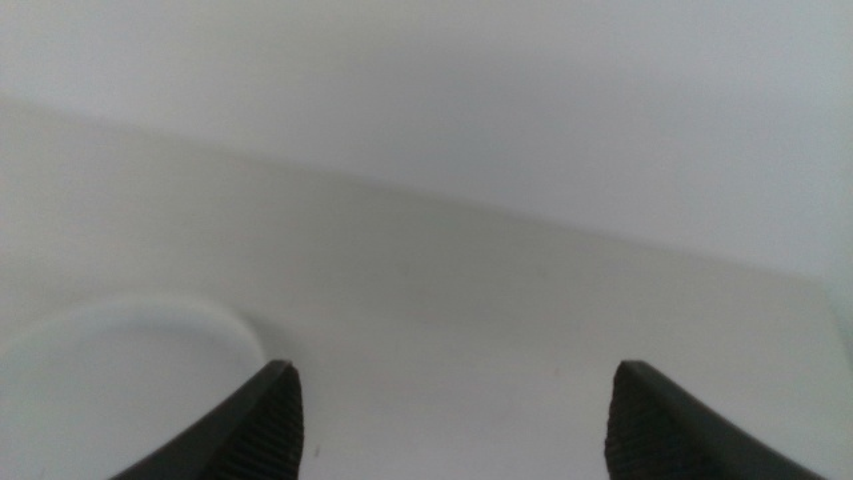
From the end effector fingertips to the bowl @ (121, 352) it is 39.4 centimetres.
